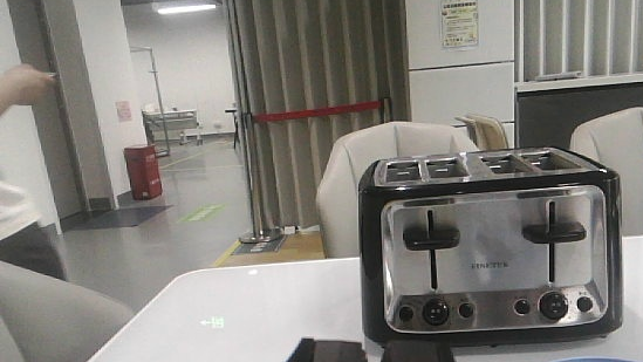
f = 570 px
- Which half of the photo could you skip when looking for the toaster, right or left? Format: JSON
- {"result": "left"}
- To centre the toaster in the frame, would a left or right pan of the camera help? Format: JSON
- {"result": "right"}
